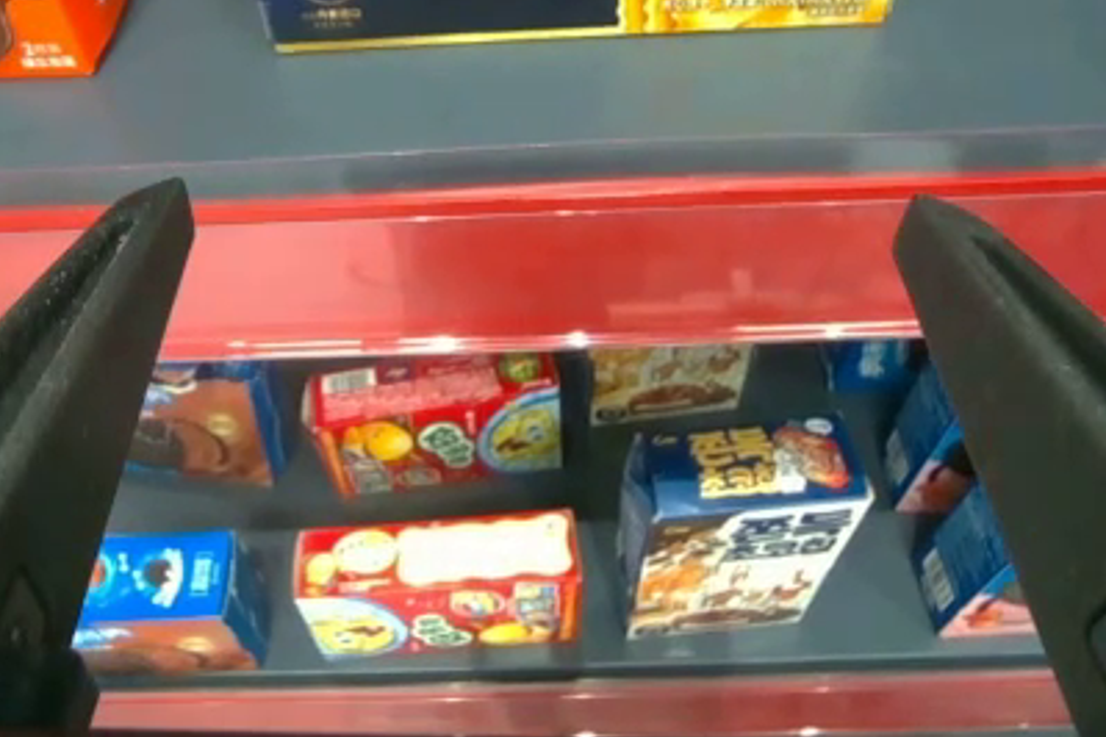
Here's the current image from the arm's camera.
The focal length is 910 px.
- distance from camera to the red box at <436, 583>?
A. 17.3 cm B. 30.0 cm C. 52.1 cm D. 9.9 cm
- C. 52.1 cm
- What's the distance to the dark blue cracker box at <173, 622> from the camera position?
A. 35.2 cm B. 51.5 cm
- B. 51.5 cm
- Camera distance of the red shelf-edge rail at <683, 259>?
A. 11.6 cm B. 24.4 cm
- B. 24.4 cm
